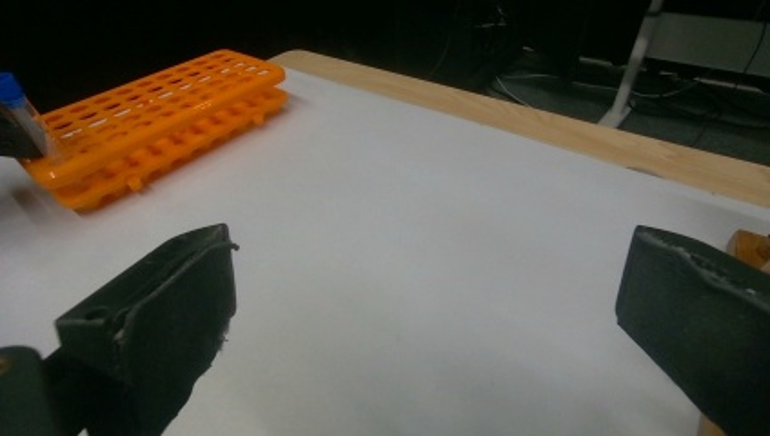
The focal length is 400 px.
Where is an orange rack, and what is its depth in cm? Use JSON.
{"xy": [131, 131], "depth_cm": 34.3}
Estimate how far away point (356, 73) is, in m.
0.569
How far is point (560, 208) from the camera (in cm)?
30.4
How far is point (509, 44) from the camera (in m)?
1.867
